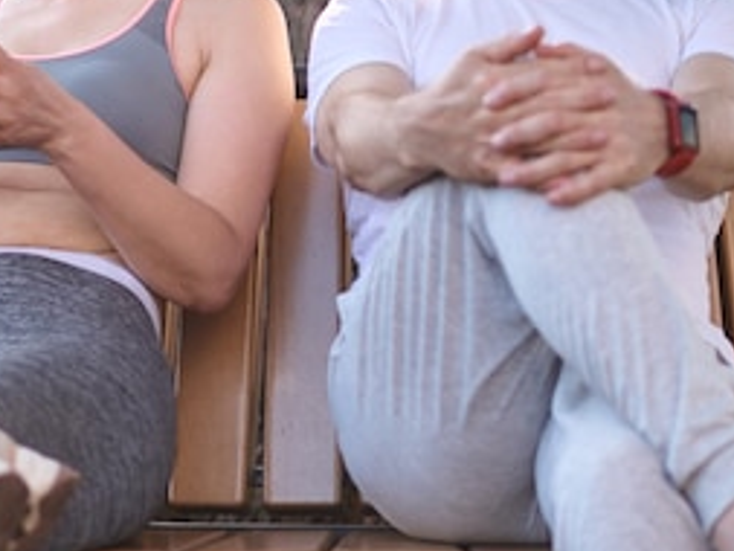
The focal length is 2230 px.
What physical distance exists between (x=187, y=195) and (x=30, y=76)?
0.28 metres

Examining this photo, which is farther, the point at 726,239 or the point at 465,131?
the point at 726,239

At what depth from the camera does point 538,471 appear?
264 centimetres

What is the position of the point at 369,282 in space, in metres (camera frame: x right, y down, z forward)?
(0.00, 0.01, 2.73)

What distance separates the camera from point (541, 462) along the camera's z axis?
103 inches

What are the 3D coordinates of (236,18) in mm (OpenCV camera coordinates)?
(-184, -363, 3135)

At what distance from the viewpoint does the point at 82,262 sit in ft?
9.80

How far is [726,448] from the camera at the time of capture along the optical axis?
2.42 metres

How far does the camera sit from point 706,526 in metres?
2.40

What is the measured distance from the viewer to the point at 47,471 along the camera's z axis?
234cm

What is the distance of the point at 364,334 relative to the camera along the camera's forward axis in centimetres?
274

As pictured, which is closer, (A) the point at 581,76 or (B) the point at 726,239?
(A) the point at 581,76

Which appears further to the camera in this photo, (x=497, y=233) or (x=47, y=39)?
(x=47, y=39)

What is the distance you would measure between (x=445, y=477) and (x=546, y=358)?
0.19 meters

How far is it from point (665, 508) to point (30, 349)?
800 millimetres

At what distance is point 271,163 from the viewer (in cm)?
306

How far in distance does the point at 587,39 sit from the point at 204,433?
2.48ft

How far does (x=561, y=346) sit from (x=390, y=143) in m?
0.38

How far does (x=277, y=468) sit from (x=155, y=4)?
2.24 feet

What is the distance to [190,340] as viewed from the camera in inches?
124

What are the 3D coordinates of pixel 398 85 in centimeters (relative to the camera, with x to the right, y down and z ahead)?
(4, -25, 294)
